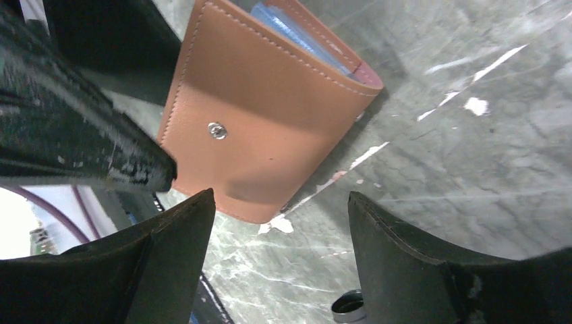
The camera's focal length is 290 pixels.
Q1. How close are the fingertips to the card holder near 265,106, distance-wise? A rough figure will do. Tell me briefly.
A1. About 5 cm from the card holder near 265,106.

